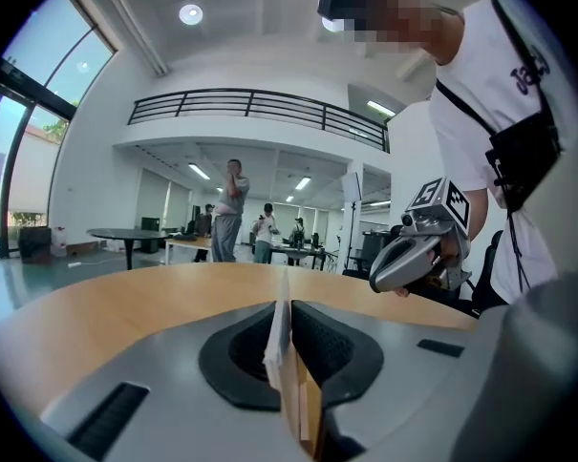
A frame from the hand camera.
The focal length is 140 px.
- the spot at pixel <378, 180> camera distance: 3278 mm
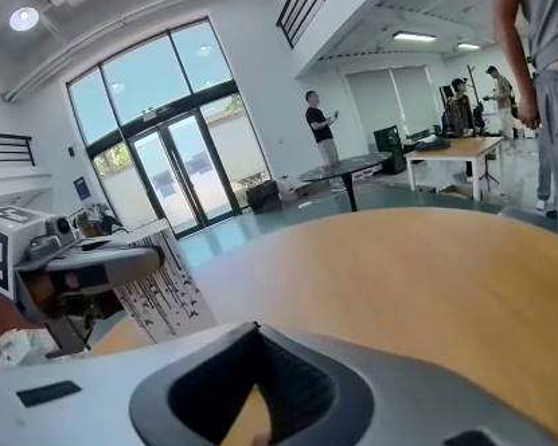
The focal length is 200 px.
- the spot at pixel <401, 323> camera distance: 207 mm
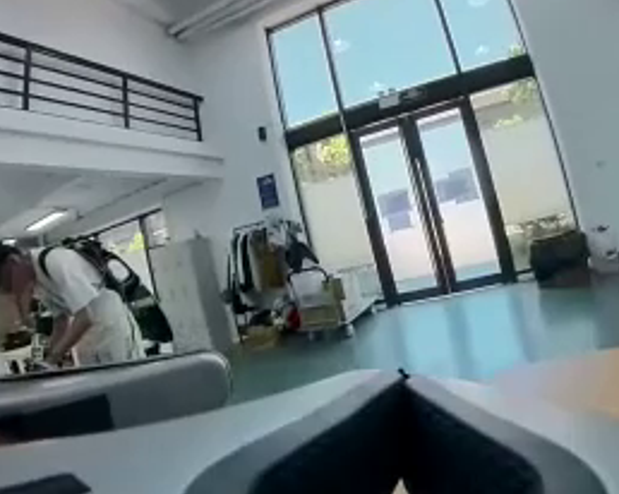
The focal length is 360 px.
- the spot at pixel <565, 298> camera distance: 2669 mm
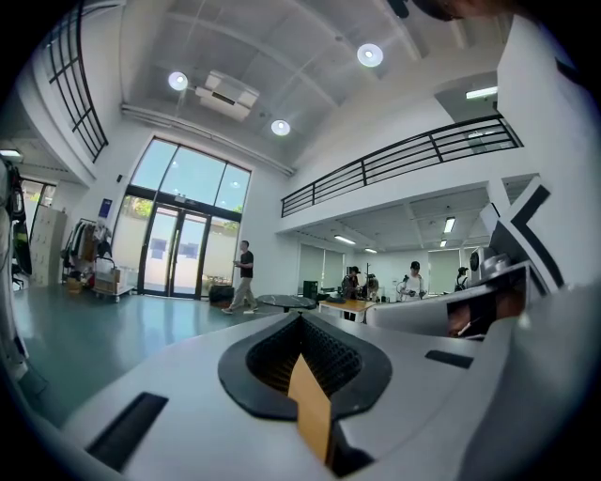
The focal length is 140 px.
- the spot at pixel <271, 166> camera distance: 4550 mm
